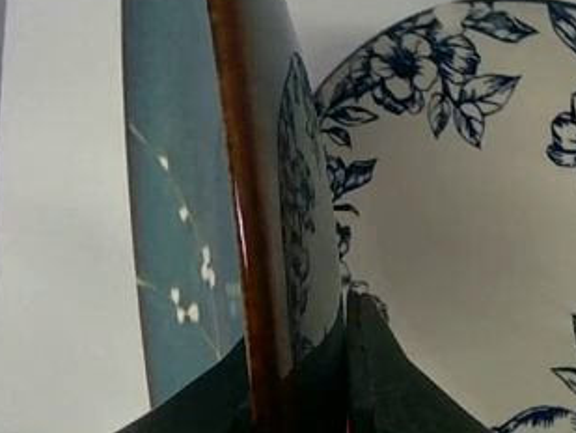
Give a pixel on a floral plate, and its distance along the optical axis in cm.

573,228, 23.6 centimetres

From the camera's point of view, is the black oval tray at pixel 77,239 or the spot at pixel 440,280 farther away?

black oval tray not visible

